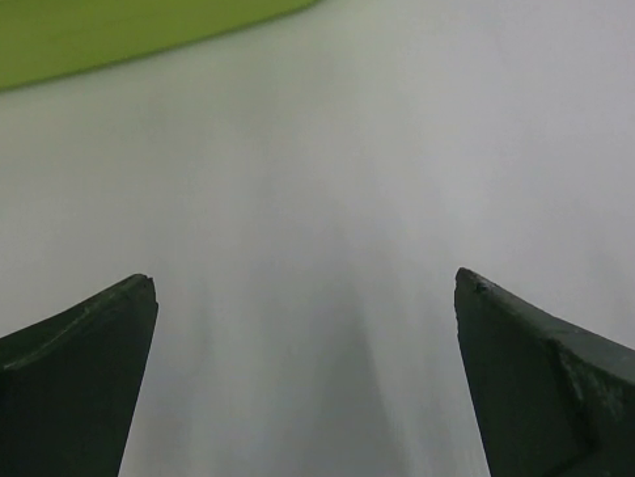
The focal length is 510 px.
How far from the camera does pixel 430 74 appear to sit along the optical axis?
0.261 meters

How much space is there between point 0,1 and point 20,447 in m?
0.229

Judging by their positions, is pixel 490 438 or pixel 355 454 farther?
pixel 355 454

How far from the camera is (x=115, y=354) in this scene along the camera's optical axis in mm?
118

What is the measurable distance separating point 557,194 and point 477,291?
0.391 ft

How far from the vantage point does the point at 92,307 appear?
111 millimetres

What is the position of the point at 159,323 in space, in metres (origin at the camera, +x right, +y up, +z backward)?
(-0.069, -0.037, -0.222)

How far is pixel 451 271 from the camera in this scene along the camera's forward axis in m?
0.217

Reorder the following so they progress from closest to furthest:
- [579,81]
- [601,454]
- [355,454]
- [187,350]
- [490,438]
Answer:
[601,454] → [490,438] → [355,454] → [187,350] → [579,81]

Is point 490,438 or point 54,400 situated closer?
point 54,400

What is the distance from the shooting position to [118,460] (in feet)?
0.397

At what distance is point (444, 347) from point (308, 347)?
0.054m

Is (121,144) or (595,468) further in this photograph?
(121,144)

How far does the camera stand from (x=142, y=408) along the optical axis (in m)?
0.208

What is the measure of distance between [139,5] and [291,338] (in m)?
0.184

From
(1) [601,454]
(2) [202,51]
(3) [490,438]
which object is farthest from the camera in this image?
(2) [202,51]

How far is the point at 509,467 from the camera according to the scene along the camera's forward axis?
111 millimetres

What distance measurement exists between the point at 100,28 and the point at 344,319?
19.8 centimetres

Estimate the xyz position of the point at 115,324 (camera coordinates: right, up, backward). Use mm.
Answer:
(-47, -20, -117)

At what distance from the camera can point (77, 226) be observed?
0.248 m

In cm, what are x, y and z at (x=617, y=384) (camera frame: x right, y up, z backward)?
(4.2, -2.1, -7.4)

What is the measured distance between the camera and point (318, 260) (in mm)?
226

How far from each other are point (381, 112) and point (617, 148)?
0.353ft
